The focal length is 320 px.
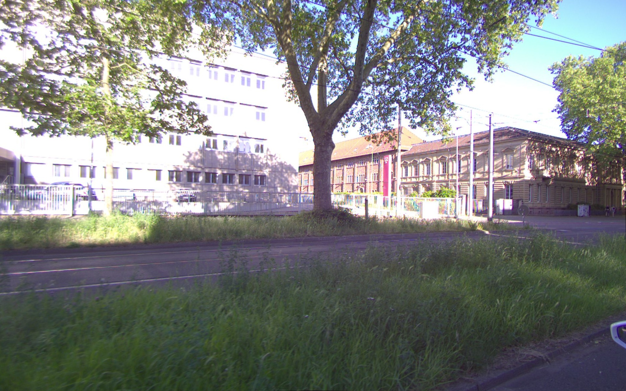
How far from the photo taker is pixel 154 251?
28.2 ft

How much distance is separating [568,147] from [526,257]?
57743 millimetres

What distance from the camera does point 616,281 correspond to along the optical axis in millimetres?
5093

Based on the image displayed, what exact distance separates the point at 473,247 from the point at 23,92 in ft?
45.3

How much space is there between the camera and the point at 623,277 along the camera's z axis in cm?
532

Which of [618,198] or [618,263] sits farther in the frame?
[618,198]

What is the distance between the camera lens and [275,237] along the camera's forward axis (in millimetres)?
11063

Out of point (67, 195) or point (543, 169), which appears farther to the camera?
point (543, 169)

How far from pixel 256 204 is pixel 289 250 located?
22.3 metres

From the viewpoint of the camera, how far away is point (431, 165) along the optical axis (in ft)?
185

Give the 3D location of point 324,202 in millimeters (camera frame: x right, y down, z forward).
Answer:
(405, 187, 14704)

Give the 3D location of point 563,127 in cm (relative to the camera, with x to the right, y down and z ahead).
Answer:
(3249, -889, 4208)

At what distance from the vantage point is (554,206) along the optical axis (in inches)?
1896

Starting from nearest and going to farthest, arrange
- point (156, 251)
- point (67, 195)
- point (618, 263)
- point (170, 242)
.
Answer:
point (618, 263), point (156, 251), point (170, 242), point (67, 195)

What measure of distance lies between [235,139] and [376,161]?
3407 centimetres

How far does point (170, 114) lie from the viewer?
14.4 metres

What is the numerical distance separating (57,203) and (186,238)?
22604 millimetres

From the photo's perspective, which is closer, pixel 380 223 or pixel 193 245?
pixel 193 245

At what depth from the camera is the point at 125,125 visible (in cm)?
1098

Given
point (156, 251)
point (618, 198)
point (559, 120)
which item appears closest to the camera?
point (156, 251)

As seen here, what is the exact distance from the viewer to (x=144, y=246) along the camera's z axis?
9.13m

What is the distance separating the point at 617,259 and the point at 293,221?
9673mm

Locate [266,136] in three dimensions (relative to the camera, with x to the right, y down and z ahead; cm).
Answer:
(-737, -892, 4853)
